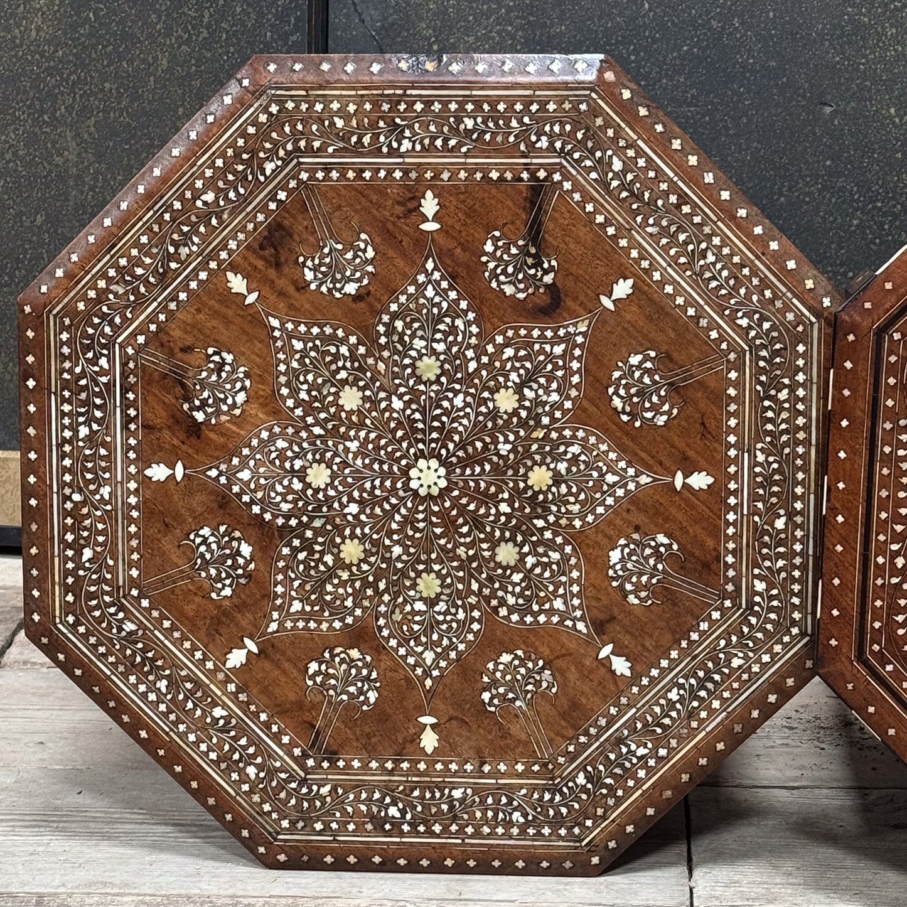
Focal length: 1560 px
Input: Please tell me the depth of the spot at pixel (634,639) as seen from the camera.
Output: 87.6 centimeters.
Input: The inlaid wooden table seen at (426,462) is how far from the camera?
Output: 88.2 centimeters.
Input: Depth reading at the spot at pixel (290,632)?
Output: 88.9 centimeters.
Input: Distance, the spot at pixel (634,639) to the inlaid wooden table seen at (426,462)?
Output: 15.4 centimeters.
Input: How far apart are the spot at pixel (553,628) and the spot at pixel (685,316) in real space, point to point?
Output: 18.9 centimeters.
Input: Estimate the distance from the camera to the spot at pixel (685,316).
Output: 85.8 centimeters.
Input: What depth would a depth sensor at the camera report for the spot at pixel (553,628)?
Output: 88.0 centimeters.
